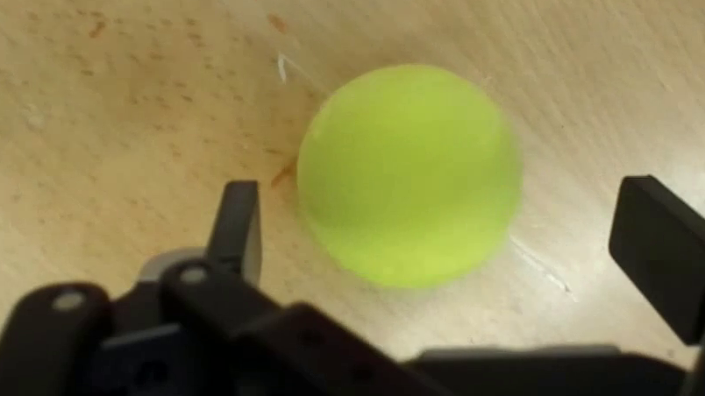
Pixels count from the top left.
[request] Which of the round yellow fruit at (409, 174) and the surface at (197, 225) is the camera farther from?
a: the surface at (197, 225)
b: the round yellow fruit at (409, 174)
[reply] a
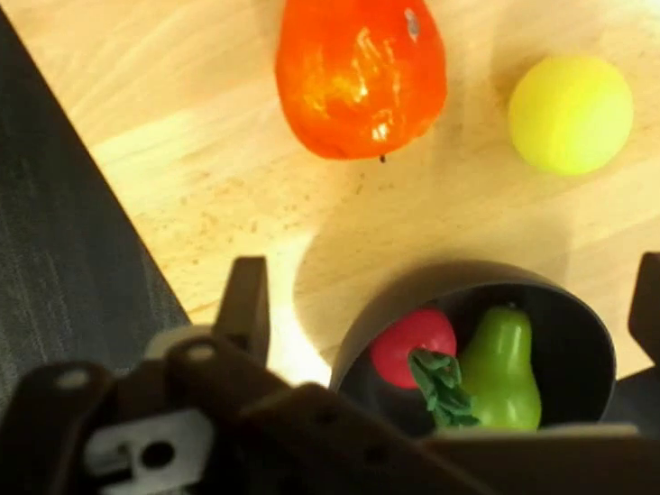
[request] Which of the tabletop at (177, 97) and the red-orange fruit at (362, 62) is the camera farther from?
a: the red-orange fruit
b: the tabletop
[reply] b
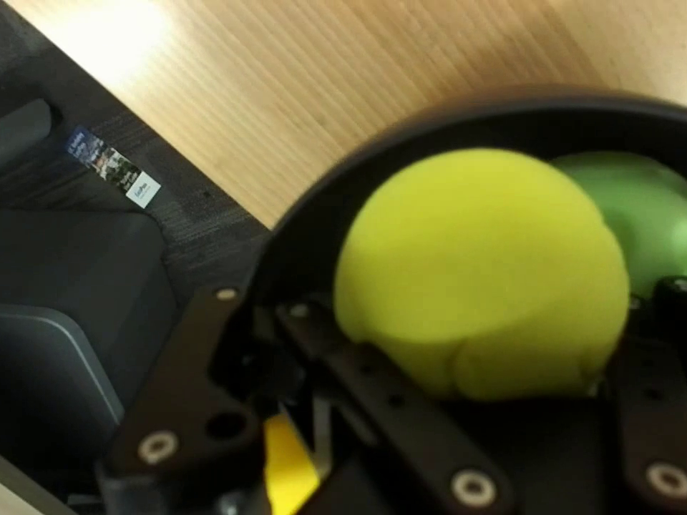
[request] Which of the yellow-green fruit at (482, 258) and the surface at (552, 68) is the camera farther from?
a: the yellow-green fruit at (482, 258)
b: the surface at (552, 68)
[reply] b
